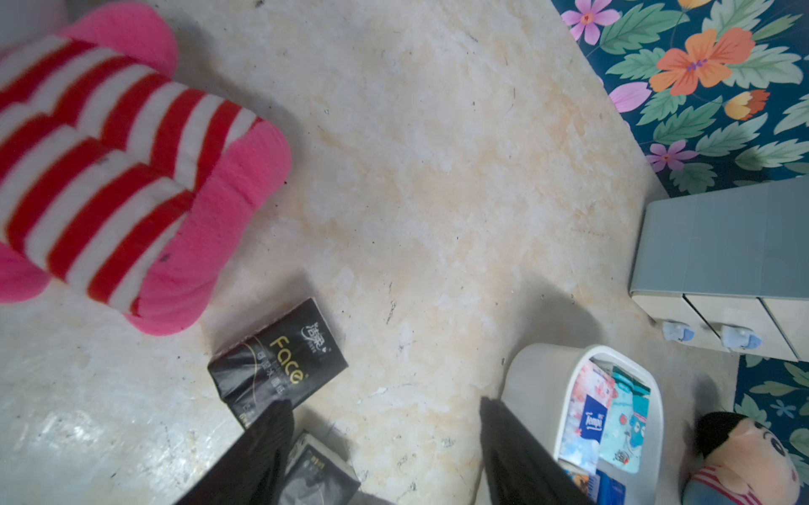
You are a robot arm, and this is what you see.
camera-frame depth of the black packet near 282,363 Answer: 15.7 cm, roughly.
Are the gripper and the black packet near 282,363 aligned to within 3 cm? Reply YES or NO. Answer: NO
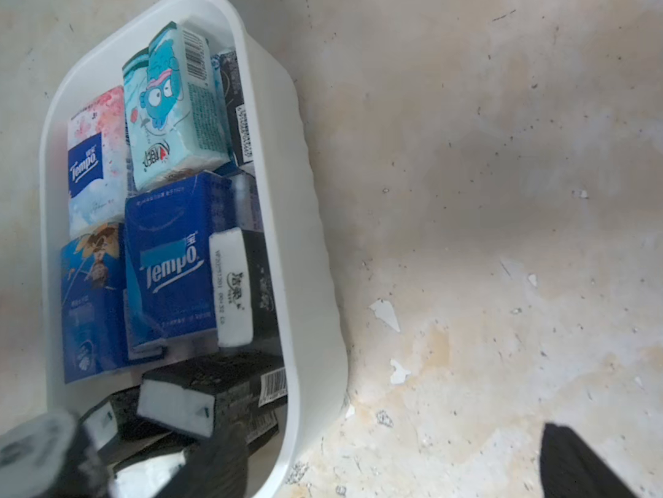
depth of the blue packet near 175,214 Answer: 20.5 cm, roughly.
